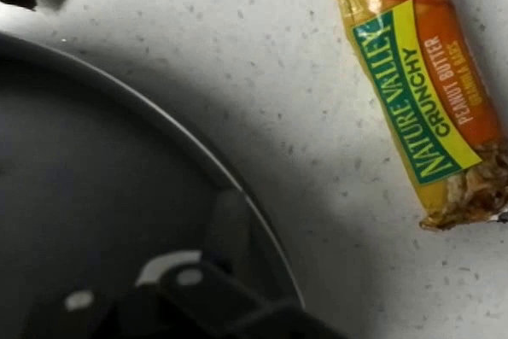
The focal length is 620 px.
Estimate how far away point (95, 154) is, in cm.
26.6
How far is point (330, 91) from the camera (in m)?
0.257
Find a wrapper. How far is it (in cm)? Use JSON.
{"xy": [460, 160], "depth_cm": 23.4}
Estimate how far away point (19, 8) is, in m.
0.258
